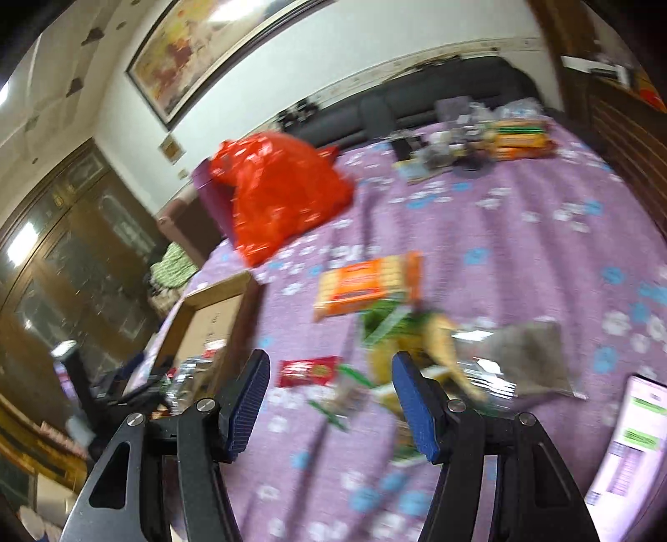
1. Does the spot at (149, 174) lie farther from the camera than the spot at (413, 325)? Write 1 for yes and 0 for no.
1
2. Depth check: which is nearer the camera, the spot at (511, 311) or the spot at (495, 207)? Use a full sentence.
Of the two, the spot at (511, 311) and the spot at (495, 207), the one nearest the camera is the spot at (511, 311).
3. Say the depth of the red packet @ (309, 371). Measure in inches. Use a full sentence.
The range from the camera to the red packet @ (309, 371) is 10 inches.
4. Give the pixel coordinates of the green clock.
I don't see any green clock in this image.
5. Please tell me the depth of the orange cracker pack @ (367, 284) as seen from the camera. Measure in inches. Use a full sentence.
The scene depth at the orange cracker pack @ (367, 284) is 11 inches.
